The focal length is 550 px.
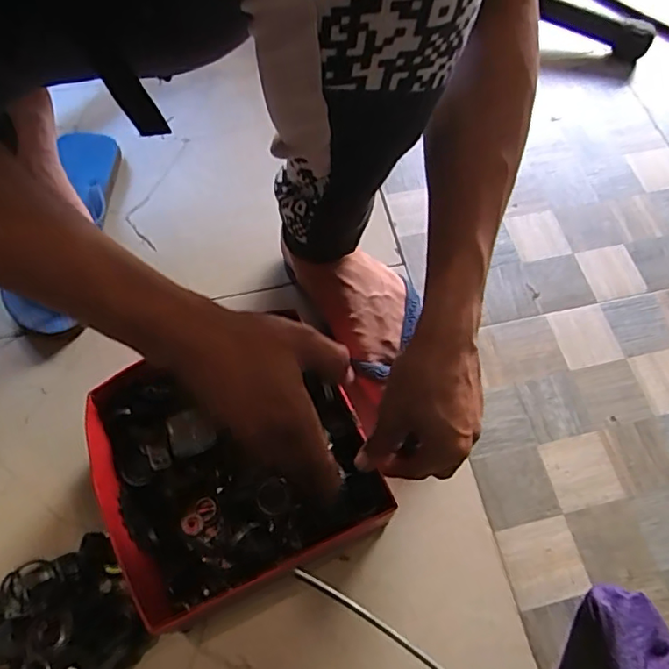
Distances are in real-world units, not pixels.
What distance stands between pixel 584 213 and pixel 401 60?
0.482 m

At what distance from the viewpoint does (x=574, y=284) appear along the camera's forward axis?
623mm

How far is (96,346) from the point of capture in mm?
591

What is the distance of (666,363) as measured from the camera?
0.575 m

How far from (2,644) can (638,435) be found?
0.585 metres

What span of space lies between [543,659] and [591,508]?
13.6 cm

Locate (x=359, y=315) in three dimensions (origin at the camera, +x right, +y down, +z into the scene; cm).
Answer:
(2.4, -1.9, 53.1)

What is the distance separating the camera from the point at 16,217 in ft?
1.040

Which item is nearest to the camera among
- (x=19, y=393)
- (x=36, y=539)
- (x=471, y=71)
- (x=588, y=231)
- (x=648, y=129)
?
(x=471, y=71)

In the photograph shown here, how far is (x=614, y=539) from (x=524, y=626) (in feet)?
0.374

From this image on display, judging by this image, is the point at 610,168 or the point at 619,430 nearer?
the point at 619,430

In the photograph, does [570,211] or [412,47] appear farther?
[570,211]

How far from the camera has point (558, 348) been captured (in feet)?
1.923

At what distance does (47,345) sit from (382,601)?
1.374 ft

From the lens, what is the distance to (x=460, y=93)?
359 mm

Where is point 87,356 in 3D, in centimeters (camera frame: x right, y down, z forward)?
(-25.8, 2.2, 58.6)

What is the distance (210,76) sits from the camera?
2.473 feet

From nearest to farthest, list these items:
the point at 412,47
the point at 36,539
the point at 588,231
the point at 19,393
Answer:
the point at 412,47, the point at 36,539, the point at 19,393, the point at 588,231

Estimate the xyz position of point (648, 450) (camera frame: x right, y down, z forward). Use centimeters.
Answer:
(30.8, 11.3, 53.6)

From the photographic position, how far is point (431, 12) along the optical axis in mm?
239

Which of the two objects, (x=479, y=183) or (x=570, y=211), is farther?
(x=570, y=211)

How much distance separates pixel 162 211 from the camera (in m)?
0.677

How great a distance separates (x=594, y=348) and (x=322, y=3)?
1.568 feet
